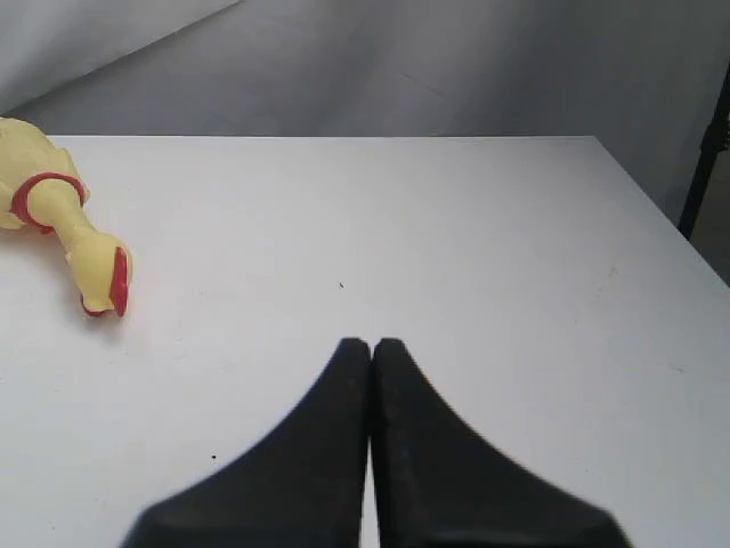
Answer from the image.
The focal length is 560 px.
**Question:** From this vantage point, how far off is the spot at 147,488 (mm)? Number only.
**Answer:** 295

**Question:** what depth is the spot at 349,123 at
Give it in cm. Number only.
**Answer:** 88.6

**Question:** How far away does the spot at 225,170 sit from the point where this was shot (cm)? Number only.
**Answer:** 59.2

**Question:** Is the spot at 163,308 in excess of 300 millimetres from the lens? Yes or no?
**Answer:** Yes

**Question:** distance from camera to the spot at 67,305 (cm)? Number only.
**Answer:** 41.1

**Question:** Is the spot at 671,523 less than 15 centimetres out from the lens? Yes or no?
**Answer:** No

